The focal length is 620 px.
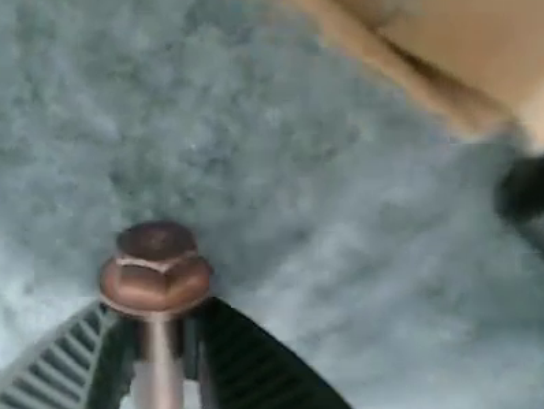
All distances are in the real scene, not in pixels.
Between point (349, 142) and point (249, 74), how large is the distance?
0.077ft

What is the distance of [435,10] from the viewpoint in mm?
106

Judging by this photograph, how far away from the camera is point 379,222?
0.420 feet

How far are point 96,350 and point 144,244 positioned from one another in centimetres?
2.2

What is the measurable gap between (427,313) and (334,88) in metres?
0.05

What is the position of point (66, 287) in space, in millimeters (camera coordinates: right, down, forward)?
(-44, 18, 129)

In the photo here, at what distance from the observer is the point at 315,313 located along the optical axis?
135 mm

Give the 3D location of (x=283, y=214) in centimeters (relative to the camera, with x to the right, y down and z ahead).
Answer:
(0.2, 0.2, 12.6)

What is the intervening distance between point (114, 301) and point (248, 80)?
0.159ft

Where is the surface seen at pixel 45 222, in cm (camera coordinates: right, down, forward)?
(-4.7, 0.4, 12.5)

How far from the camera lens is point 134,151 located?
0.12m

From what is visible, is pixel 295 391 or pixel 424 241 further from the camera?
pixel 424 241

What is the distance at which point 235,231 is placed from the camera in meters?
0.13

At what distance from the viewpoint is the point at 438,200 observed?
127 mm

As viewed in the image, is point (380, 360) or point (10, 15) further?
point (380, 360)

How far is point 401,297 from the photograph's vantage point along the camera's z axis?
0.14m

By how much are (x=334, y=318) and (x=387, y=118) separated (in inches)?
1.75

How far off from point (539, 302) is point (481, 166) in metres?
0.04

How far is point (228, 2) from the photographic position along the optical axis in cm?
11.4

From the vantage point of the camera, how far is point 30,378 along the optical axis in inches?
3.75

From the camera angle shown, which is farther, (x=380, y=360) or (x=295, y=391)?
(x=380, y=360)
